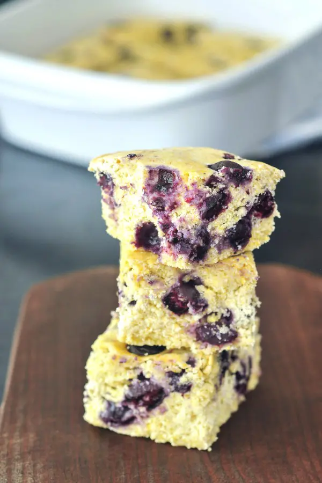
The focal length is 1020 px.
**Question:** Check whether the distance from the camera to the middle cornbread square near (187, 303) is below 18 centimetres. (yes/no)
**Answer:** No.

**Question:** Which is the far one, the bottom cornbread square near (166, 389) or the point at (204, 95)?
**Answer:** That's the point at (204, 95).

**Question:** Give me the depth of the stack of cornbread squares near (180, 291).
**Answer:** Estimated at 33.1 centimetres.

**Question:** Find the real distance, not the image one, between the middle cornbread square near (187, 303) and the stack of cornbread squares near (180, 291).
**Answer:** Roughly 0.5 centimetres in a straight line.

